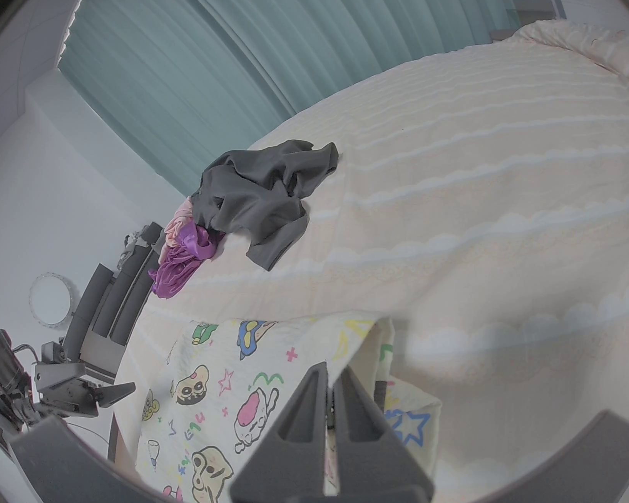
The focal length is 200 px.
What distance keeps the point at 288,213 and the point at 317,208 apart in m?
0.041

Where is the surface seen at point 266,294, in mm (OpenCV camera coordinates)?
(-54, 48, 218)

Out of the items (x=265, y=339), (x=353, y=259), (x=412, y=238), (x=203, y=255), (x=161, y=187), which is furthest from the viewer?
(x=161, y=187)

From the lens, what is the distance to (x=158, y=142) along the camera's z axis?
148.9 cm

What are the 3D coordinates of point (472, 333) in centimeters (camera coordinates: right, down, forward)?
(9.2, 4.7, 9.1)

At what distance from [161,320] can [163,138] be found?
193.5cm

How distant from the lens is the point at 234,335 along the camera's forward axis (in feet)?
0.511

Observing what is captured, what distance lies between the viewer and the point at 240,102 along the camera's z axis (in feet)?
3.912

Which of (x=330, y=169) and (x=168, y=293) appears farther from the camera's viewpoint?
(x=168, y=293)

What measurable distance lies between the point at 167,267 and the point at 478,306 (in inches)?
21.07

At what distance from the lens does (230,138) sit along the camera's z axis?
143.9 cm

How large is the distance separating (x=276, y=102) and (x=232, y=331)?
1.479m

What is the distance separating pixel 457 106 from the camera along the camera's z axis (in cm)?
23.5

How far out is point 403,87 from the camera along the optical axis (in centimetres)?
41.4

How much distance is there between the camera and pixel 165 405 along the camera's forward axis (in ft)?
0.481

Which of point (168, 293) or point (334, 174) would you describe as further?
point (168, 293)

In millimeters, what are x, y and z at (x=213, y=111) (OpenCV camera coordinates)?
(-775, -1069, 1255)

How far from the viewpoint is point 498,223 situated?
0.114 meters

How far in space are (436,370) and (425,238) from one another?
99 millimetres

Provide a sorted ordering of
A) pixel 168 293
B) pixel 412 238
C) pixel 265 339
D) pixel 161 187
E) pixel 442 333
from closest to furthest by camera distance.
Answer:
pixel 442 333, pixel 265 339, pixel 412 238, pixel 168 293, pixel 161 187

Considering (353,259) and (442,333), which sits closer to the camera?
(442,333)

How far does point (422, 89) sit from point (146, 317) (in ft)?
3.146

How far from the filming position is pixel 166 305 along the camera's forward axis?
410mm
